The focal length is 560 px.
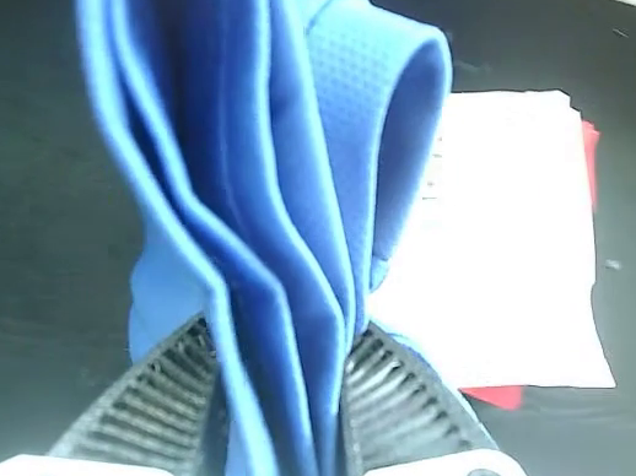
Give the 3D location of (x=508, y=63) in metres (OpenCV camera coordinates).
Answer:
(0.131, -0.120, 0.385)

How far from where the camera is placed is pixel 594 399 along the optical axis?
0.36 metres

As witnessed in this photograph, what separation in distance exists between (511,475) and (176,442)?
0.05 meters

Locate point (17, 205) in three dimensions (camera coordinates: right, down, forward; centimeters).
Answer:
(-16.7, -1.8, 30.6)

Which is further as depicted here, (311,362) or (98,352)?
(98,352)

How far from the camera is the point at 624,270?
0.38 meters

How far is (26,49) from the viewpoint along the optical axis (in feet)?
1.05

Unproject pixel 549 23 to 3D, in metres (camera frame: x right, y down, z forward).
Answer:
(0.164, -0.152, 0.397)

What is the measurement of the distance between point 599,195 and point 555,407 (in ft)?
0.47

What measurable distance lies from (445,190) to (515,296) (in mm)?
68

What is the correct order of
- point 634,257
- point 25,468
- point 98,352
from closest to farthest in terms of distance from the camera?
point 25,468 < point 98,352 < point 634,257

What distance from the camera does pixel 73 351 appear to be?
302mm

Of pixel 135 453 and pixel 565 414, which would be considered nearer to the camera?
pixel 135 453

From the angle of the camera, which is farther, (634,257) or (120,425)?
(634,257)

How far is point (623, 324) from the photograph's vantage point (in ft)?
1.22

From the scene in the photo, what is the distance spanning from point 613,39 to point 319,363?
40.6 cm

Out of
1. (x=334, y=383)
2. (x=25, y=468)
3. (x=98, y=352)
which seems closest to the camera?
(x=25, y=468)

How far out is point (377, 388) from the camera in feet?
0.32

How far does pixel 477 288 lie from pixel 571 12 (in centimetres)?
23.5

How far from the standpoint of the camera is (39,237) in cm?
30.6

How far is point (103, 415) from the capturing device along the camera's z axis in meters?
0.09

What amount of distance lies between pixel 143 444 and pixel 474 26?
373mm

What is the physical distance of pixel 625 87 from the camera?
0.40 metres
